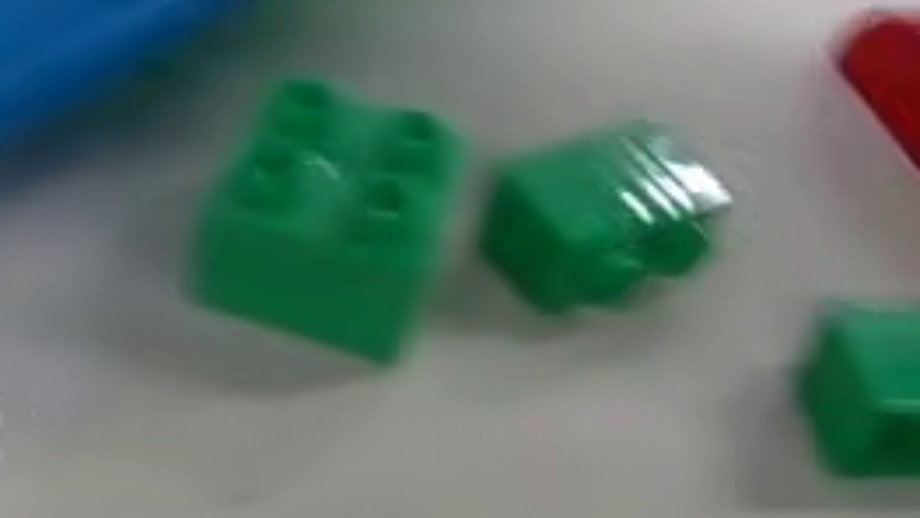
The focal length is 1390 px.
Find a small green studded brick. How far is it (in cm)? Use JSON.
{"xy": [596, 218], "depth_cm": 19.3}
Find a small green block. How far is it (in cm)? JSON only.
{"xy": [323, 222], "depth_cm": 18.0}
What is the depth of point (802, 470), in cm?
18.7
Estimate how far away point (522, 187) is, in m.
0.196
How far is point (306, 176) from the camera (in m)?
0.183
